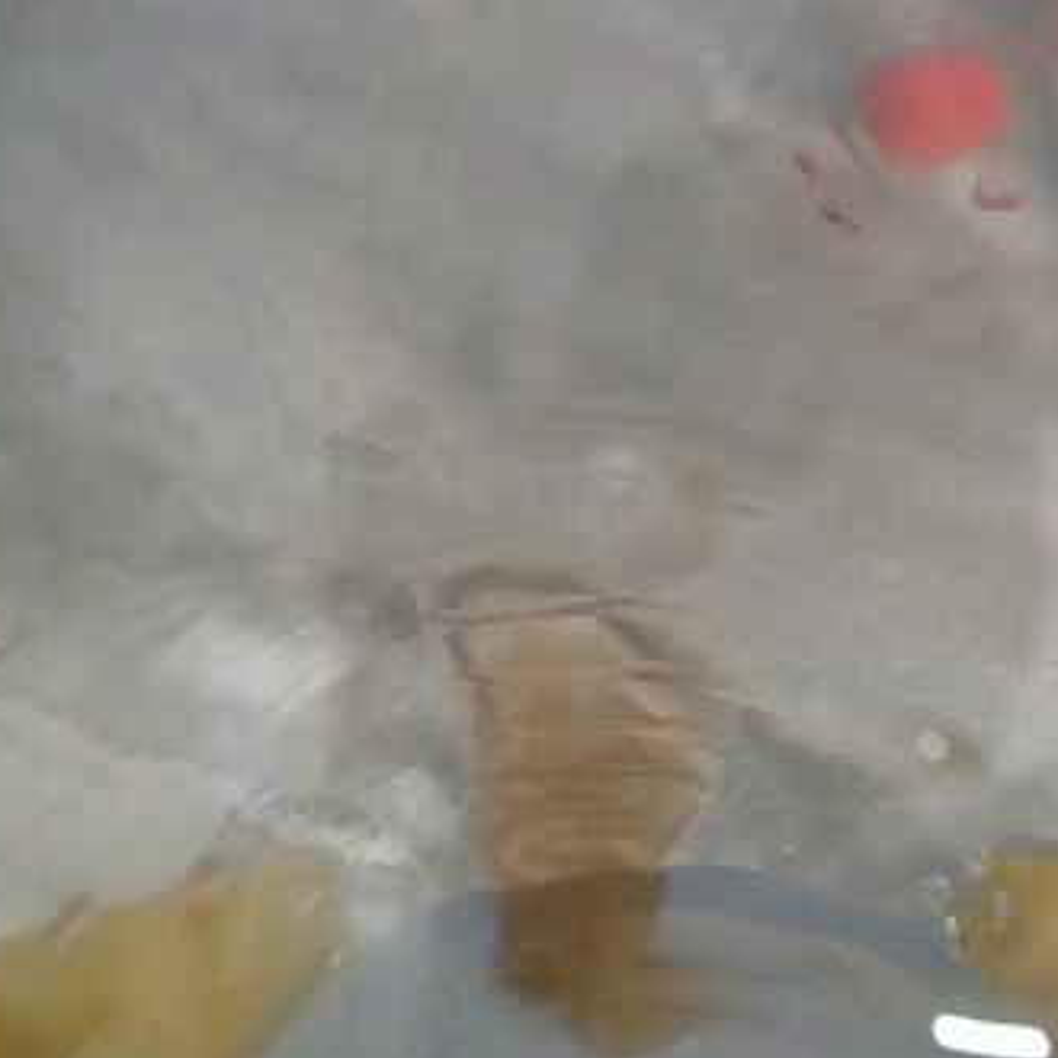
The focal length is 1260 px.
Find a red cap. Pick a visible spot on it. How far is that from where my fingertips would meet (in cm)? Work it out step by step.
Where the fingertips would meet: at (655, 930), depth ≈ 9.3 cm
Red cap: at (931, 104), depth ≈ 29.7 cm
Forward = object depth - fingertip depth = 29.7 - 9.3 = 20.4 cm
Right of the fingertips ≈ 6.8 cm
Down from the fingertips ≈ -11.9 cm
Distance = sqrt(forward^2 + right^2 + down^2) = sqrt(20.4^2 + 6.8^2 + (-11.9)^2) = 24.6 cm
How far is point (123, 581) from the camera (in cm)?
24.3
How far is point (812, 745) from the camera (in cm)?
26.6
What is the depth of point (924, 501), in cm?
28.3
